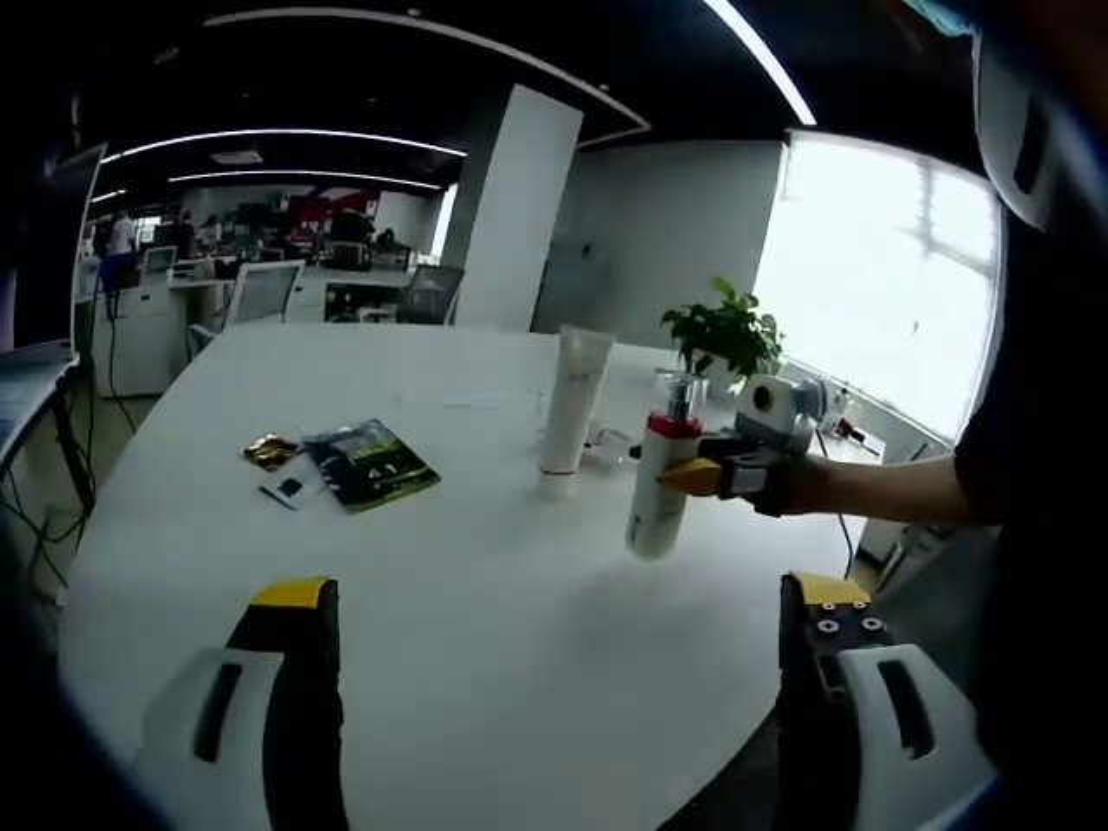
What is the longest measurement of the white tube @ (582,350) (cm)?
Answer:
17.4
Quick one: is the white tube @ (582,350) under 3 cm wide? Reply YES or NO.
Answer:
NO
Depth to the green plant @ (729,333), please. In cm, please.
Answer:
94.8
